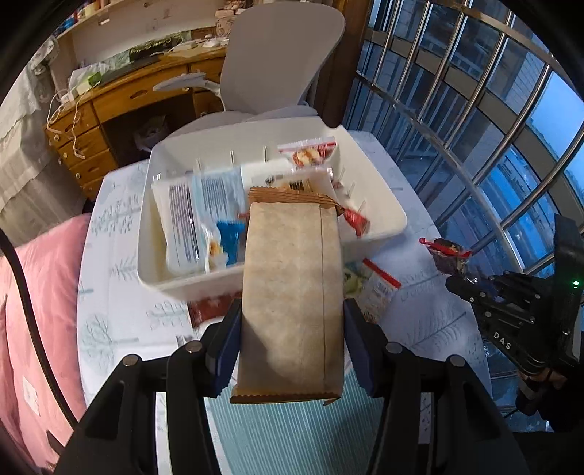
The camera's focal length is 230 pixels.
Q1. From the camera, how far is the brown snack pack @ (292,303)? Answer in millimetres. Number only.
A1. 111

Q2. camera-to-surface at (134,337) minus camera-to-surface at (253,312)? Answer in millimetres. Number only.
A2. 131

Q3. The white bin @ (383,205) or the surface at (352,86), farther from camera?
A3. surface at (352,86)

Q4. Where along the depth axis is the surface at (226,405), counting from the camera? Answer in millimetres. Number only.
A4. 216

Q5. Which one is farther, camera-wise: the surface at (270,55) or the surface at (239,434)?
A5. surface at (270,55)

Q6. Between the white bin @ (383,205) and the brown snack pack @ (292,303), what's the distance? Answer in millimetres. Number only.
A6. 238

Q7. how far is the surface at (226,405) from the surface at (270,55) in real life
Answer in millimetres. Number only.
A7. 885

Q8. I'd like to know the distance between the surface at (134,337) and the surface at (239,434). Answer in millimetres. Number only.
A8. 189

